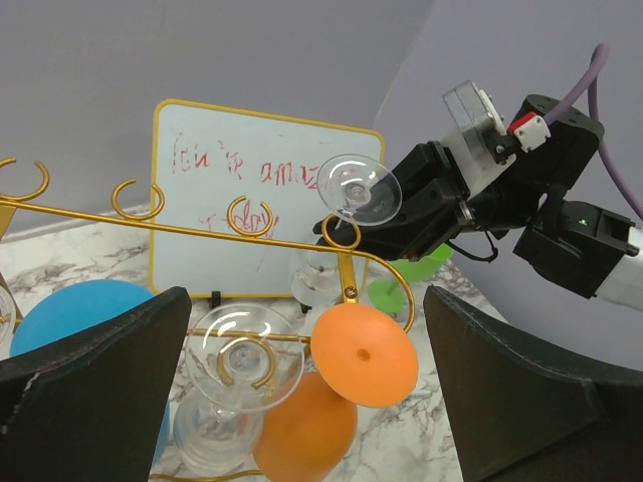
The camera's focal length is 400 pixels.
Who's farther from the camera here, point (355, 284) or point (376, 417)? point (376, 417)
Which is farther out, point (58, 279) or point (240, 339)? point (58, 279)
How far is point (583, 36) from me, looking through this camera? 603 mm
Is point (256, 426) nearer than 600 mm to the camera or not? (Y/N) Y
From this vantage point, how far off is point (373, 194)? 320 mm
